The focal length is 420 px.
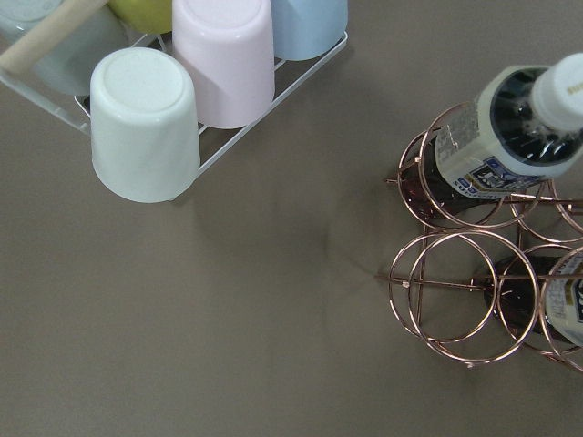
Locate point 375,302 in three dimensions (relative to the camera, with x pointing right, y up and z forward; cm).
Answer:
(7.7, -7.5, 38.9)

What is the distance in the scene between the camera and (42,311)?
0.389m

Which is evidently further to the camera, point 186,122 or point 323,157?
point 323,157

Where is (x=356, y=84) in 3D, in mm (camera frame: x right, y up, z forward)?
(61, 130, 402)

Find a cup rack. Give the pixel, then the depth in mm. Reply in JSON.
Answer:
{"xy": [238, 136], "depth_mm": 395}

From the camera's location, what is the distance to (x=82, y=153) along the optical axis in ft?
1.308

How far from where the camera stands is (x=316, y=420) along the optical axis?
1.251ft

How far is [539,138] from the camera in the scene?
22.6 cm

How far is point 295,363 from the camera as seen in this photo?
38.5 centimetres

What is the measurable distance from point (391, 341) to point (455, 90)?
0.796 ft

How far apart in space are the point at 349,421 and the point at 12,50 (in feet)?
1.230

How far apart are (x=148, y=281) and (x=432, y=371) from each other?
272 millimetres

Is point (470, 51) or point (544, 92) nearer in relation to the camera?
point (544, 92)

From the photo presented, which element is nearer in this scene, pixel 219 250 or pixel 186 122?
pixel 186 122

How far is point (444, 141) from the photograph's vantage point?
0.953ft

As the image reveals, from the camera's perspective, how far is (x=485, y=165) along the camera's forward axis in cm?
25.4

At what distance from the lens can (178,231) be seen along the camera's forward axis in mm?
394

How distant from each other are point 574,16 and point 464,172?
26.3 centimetres
